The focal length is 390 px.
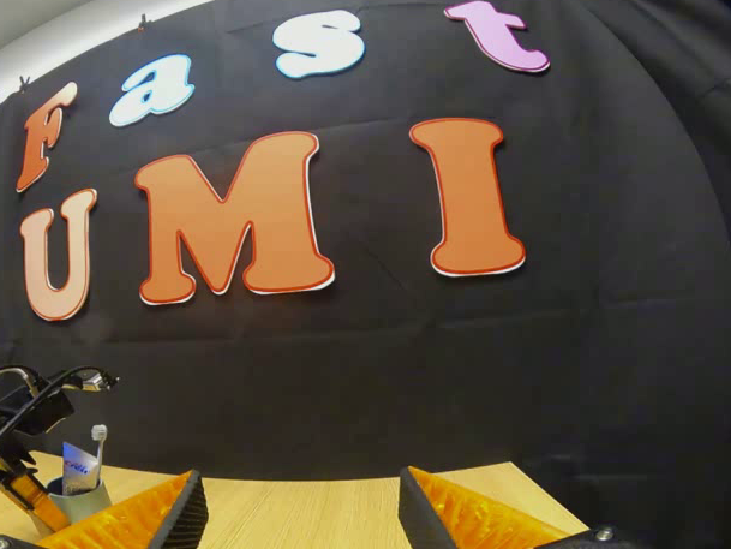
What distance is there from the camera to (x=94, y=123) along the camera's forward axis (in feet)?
2.24

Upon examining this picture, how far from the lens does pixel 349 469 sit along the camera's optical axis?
0.57 meters

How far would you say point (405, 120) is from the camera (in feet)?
2.02

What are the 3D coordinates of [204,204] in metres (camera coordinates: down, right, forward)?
(-0.145, -0.276, 0.623)

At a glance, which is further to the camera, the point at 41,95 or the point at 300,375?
the point at 41,95

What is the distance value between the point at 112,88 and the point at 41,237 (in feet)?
1.50

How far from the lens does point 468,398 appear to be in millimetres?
572

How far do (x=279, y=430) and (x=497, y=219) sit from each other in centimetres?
53.3

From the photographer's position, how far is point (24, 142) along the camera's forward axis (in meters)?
0.70

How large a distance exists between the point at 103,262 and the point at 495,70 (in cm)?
88.6

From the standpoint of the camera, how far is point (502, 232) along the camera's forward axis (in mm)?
583

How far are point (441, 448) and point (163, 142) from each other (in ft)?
2.71

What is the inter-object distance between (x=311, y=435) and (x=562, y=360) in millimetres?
442

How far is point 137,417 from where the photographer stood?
1.985 feet

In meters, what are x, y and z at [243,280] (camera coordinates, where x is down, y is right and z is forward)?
(0.010, -0.200, 0.608)

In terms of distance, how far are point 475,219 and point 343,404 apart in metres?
0.39

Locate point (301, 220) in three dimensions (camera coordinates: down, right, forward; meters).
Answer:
(-0.099, -0.100, 0.605)

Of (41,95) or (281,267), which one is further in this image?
(41,95)

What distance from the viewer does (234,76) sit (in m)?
0.66

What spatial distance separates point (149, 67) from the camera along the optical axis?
688mm

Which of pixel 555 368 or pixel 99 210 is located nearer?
pixel 555 368
